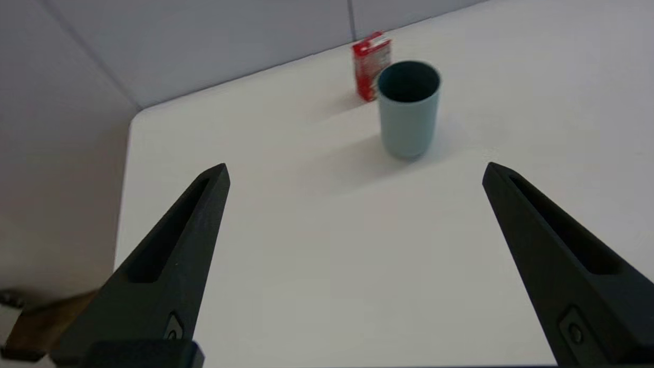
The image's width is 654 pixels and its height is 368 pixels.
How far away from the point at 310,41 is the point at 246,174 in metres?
0.266

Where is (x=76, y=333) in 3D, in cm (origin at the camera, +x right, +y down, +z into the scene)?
(-4.6, 2.8, 6.3)

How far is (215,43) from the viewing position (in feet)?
1.791

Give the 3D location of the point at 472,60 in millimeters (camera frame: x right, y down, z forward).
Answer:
(224, -189, 518)

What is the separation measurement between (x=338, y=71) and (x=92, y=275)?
91.6cm

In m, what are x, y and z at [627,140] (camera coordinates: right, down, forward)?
(0.359, -0.052, 0.395)

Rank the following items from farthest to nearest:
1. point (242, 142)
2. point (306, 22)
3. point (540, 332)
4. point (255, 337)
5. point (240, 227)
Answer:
point (306, 22)
point (242, 142)
point (240, 227)
point (255, 337)
point (540, 332)

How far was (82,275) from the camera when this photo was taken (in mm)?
960

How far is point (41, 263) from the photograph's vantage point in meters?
0.869

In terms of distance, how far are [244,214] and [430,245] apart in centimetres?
23.4

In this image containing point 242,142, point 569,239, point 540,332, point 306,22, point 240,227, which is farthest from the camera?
point 306,22

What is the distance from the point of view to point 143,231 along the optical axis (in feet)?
1.509

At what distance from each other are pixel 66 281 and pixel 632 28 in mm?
1374

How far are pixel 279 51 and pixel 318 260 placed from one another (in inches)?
14.82

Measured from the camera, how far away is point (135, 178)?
1.699ft

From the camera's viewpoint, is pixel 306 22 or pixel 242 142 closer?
pixel 242 142

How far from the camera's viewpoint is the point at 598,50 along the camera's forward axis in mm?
481

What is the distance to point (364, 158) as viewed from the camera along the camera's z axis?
17.91 inches

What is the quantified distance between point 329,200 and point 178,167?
245 millimetres

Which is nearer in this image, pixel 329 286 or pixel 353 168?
pixel 329 286

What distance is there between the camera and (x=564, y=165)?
39.3 centimetres

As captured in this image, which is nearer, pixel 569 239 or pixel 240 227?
pixel 569 239

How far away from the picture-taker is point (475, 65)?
0.511 meters
